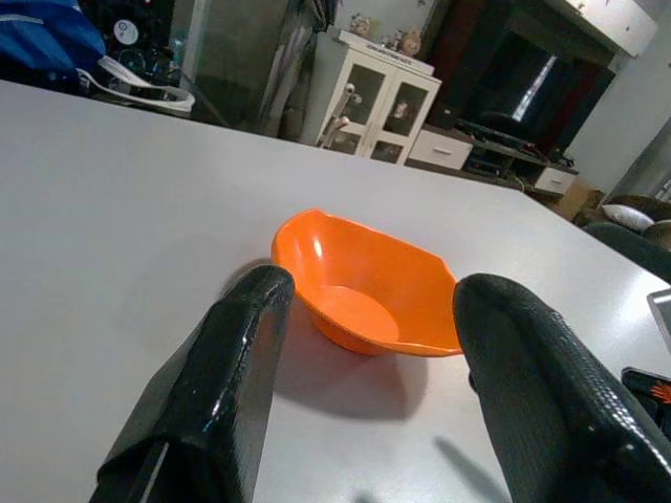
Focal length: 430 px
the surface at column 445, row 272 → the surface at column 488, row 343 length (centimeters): 33
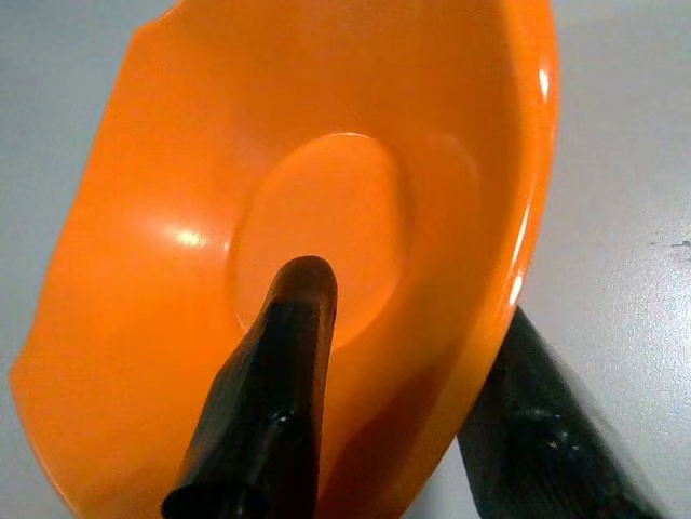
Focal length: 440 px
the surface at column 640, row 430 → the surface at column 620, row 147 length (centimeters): 8
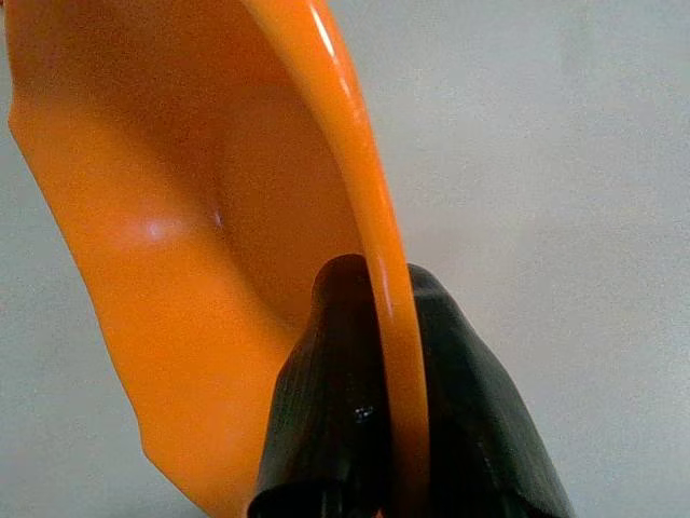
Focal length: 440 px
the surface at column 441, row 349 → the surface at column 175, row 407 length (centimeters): 15
